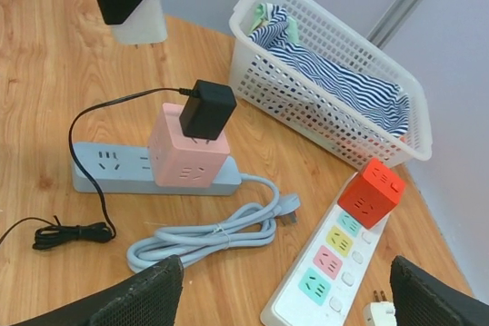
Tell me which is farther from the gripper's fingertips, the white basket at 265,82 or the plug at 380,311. the white basket
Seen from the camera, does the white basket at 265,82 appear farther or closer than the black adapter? farther
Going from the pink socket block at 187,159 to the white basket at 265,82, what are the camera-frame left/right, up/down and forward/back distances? 5.9 cm right, then 13.0 cm up, then 16.9 cm forward
